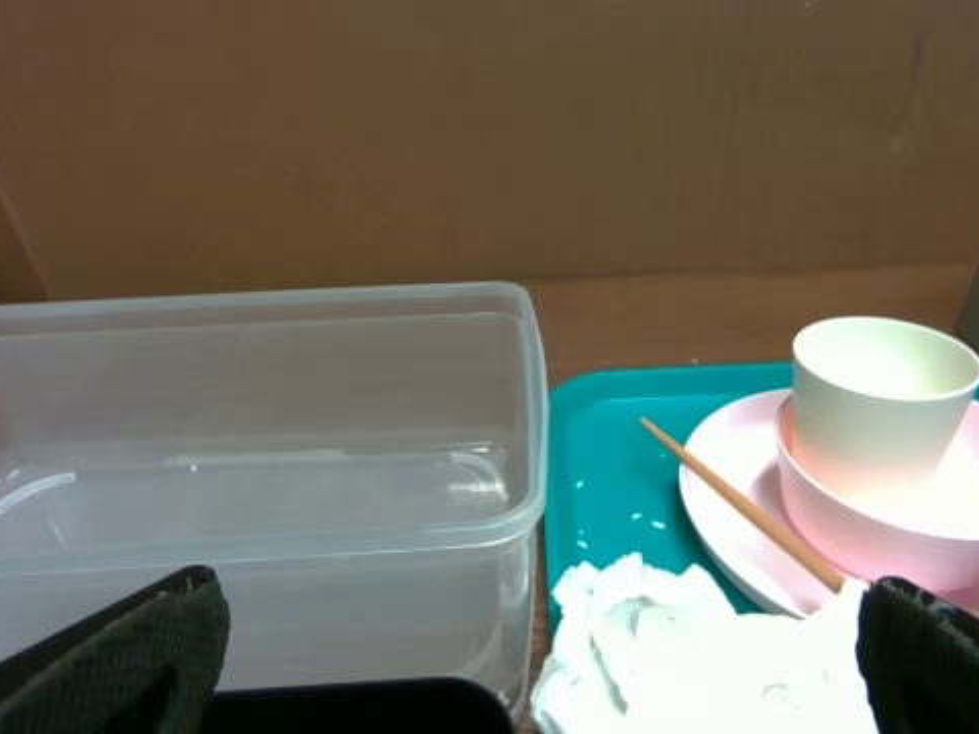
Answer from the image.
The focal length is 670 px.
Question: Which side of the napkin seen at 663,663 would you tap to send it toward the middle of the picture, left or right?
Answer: Right

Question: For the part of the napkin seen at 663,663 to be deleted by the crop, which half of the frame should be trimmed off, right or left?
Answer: Right

